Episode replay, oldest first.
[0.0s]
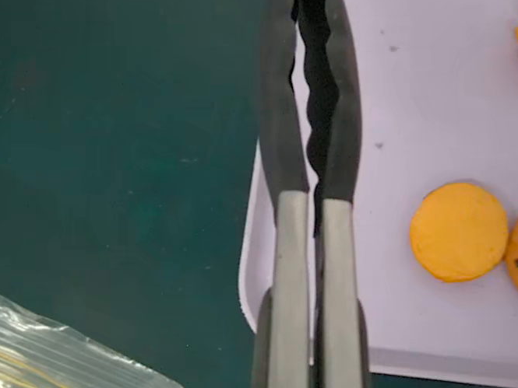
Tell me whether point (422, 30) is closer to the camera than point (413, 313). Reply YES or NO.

NO

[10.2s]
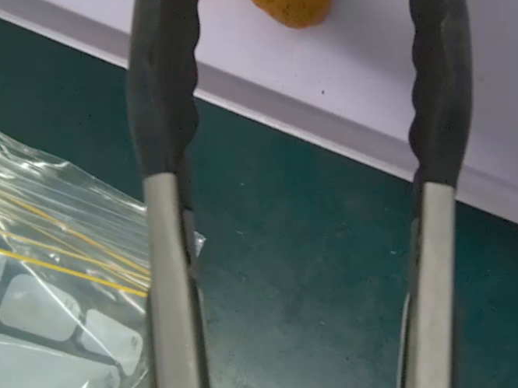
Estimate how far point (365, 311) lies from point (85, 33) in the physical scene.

Approximately 14.6 centimeters.

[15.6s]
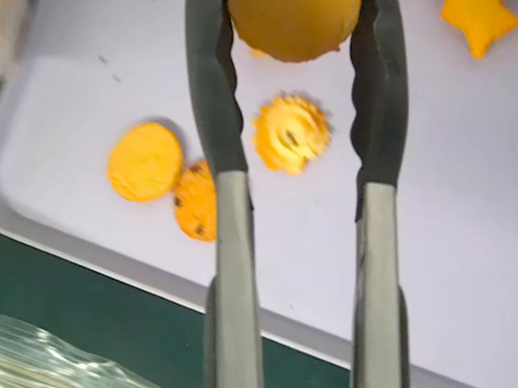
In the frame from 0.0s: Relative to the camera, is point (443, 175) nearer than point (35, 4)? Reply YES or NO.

YES

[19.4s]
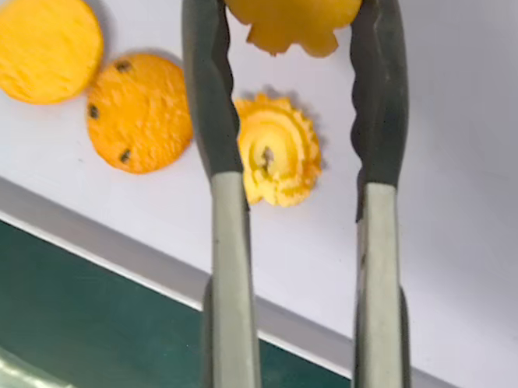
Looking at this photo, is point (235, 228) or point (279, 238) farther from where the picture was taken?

Point (279, 238) is the more distant one.

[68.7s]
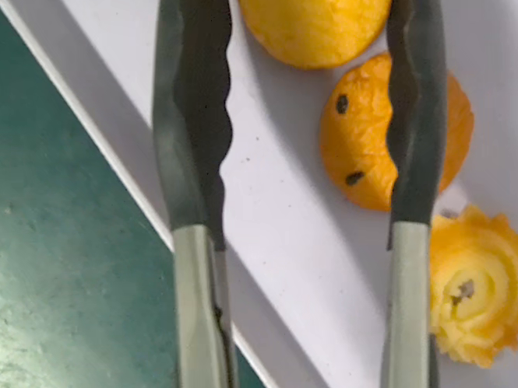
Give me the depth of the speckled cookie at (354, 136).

Looks like 14.2 centimeters.

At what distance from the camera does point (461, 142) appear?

About 14.3 centimeters from the camera.

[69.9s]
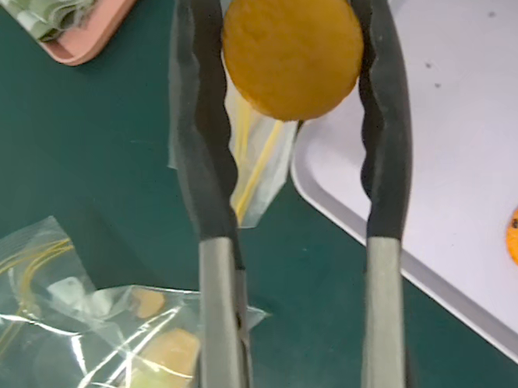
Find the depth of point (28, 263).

Roughly 37.1 centimeters.

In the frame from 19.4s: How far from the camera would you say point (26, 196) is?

Roughly 20.6 centimeters.

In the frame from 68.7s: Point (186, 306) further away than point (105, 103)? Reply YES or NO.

NO

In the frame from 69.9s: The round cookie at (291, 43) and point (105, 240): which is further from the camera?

Point (105, 240), I'd say.

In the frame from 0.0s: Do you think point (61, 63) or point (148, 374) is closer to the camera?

Closer: point (148, 374)

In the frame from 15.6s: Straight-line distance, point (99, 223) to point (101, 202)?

It comes to 1.2 centimeters.

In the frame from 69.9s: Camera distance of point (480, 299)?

Maybe 27.4 centimeters.

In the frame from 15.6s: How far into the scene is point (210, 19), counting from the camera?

10.9 centimeters from the camera.

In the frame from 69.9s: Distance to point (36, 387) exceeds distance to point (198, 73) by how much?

I'd say 23.9 centimeters.

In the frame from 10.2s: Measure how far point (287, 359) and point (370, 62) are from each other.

approx 10.7 centimeters

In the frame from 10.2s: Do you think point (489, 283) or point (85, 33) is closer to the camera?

Point (489, 283), it seems.

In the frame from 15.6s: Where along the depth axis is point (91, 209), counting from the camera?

The camera is 30.6 centimeters from point (91, 209).

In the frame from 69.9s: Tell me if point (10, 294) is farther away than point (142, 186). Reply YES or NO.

NO

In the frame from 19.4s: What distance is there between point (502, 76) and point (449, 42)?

About 2.5 centimeters, straight-line.

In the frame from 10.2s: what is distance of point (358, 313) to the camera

19.1 centimeters or so.

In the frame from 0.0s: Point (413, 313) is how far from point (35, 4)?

26.9 centimeters

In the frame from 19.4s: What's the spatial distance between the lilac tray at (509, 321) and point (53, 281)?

~17.8 centimeters

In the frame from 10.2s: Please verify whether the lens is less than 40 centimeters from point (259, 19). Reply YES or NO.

YES

